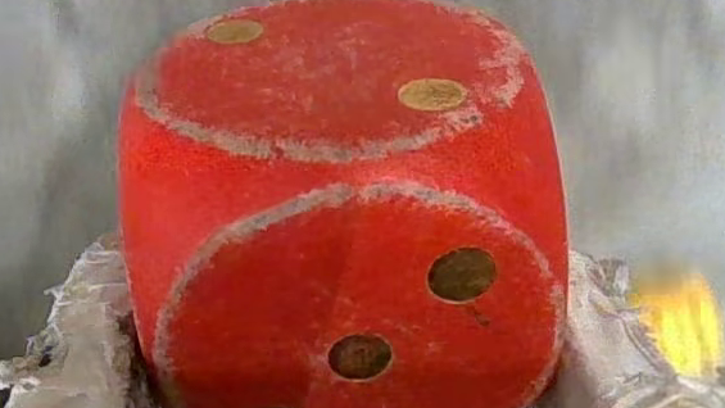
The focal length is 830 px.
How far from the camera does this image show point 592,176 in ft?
1.685

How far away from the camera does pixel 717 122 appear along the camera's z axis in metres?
0.512

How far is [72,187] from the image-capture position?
493 mm

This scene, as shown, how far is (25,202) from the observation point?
0.493 metres

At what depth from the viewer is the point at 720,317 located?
1.767ft

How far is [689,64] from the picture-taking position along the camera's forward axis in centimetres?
50.4

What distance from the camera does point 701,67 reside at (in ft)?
1.655

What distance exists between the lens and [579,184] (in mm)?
516

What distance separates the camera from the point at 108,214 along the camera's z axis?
1.634 feet
